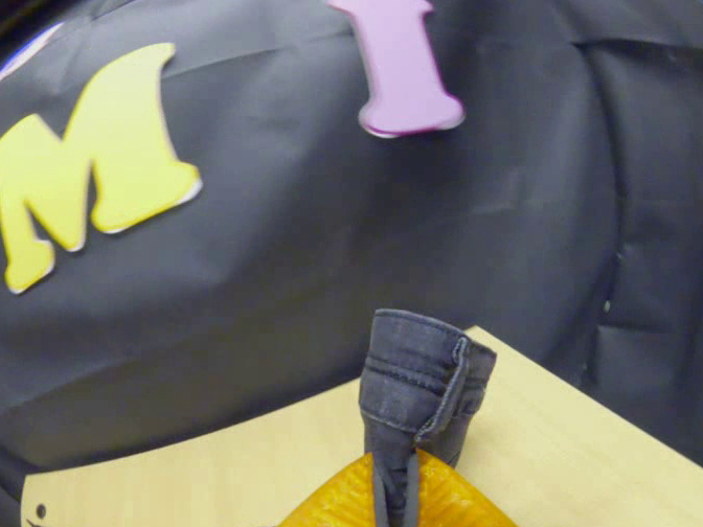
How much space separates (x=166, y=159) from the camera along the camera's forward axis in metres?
0.322

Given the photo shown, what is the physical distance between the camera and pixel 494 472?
0.234m

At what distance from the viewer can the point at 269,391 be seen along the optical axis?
437mm

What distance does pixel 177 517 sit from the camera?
9.92 inches

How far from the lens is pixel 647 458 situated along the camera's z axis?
166 millimetres

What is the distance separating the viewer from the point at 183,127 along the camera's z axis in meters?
0.317

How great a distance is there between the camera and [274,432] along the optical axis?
394mm

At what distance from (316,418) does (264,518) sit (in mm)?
176

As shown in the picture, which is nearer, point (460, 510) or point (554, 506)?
point (460, 510)

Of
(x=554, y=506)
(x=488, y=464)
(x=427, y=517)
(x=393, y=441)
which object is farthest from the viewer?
(x=488, y=464)

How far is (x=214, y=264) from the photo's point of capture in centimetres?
36.8

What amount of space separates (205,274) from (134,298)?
0.102 metres

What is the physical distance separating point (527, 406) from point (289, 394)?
0.327 m

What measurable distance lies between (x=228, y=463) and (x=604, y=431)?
0.454 m

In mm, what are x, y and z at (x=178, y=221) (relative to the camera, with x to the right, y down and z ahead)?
(-197, -61, 347)

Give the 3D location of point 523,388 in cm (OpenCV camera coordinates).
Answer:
(20.7, 16.7, 34.1)

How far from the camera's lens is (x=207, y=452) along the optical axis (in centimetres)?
37.7

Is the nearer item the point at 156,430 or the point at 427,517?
the point at 427,517

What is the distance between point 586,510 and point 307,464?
30.3cm

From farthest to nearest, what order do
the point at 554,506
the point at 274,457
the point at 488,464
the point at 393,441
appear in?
1. the point at 274,457
2. the point at 488,464
3. the point at 554,506
4. the point at 393,441

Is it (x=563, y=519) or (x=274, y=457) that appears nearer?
(x=563, y=519)

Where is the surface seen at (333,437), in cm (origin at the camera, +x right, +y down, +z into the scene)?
(-2.8, 23.7, 35.7)

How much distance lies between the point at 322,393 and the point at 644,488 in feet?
1.424
